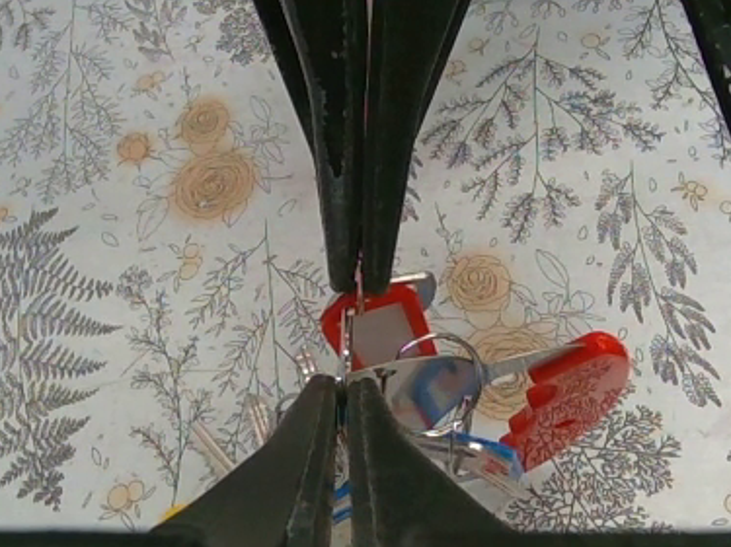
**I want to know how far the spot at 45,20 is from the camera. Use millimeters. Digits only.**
462

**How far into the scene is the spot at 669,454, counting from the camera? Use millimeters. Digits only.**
267

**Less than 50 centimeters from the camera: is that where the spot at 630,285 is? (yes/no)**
Yes

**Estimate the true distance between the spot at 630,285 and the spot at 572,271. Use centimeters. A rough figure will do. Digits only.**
2

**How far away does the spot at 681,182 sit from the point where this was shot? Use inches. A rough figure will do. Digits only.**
12

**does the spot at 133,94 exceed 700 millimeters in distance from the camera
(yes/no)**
No

